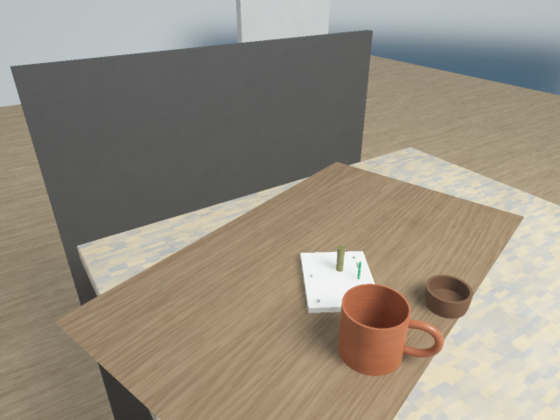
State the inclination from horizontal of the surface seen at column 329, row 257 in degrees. 0
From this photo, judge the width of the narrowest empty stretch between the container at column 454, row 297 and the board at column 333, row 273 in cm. 6.2
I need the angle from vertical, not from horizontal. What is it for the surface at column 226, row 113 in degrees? 0
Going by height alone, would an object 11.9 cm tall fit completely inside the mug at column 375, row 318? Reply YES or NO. NO
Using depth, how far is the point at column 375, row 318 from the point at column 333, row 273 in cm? 11.6
